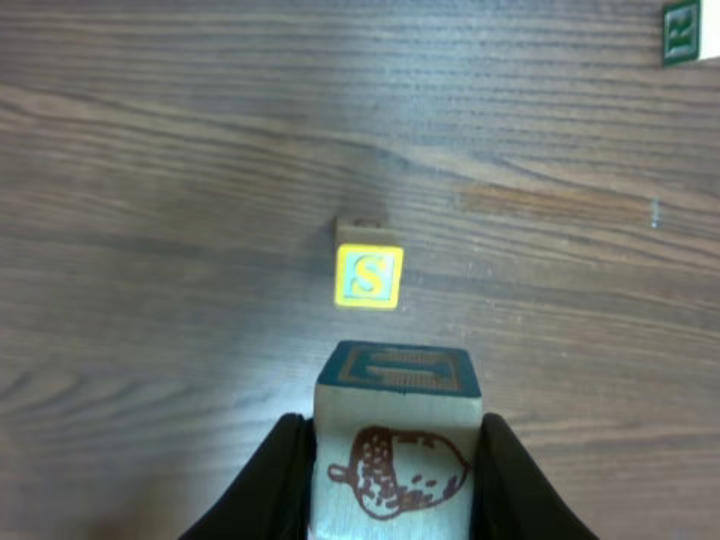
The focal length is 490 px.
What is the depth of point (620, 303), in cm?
31.4
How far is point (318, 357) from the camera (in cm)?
30.6
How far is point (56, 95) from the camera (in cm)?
24.7
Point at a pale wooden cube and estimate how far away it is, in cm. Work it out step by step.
Pixel: (398, 402)
Endpoints: (316, 439), (474, 446)
Apparent size = √((474 - 316)² + (446 - 439)²) = 158 px
Physical size ≈ 2.8 cm
Depth = focal length · physical size / apparent size = 490 · 2.8 / 158 = 8.7 cm
